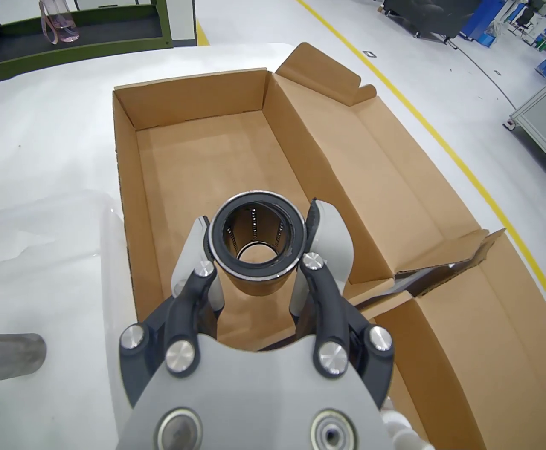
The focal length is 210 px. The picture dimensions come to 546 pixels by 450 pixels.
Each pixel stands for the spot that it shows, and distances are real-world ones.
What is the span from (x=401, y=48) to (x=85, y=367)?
3353mm

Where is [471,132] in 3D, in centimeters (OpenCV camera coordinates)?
(180.1, -74.9, 158.9)

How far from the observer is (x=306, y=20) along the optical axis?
6.565 ft

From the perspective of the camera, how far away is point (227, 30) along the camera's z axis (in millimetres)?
1644

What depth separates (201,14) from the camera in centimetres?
173.7

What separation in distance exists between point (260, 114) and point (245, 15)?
92.58 inches

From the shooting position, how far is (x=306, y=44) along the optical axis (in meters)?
0.28

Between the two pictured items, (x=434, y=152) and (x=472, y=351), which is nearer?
(x=472, y=351)

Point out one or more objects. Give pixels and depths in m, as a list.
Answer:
- open cardboard box [204, 162]: 0.289 m

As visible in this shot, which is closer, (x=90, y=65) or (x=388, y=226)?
(x=388, y=226)

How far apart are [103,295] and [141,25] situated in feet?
3.72

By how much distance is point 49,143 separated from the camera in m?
0.28

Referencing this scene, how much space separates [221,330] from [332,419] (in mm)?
183

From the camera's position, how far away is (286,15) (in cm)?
198.6

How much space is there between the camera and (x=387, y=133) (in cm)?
37.6

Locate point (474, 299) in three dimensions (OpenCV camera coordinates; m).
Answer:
(0.254, 0.096, 0.221)

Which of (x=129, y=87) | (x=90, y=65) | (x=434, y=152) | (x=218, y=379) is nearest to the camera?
(x=218, y=379)

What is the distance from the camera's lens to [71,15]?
2.220 feet
